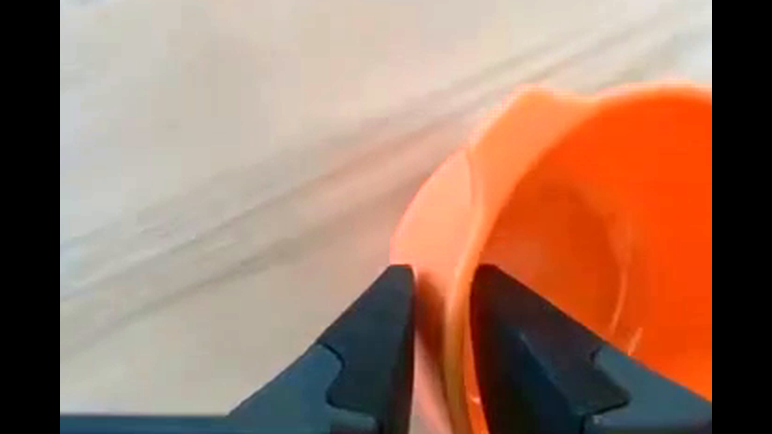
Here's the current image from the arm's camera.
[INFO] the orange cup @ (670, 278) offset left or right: Right 55 millimetres
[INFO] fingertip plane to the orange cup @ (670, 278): 31 millimetres
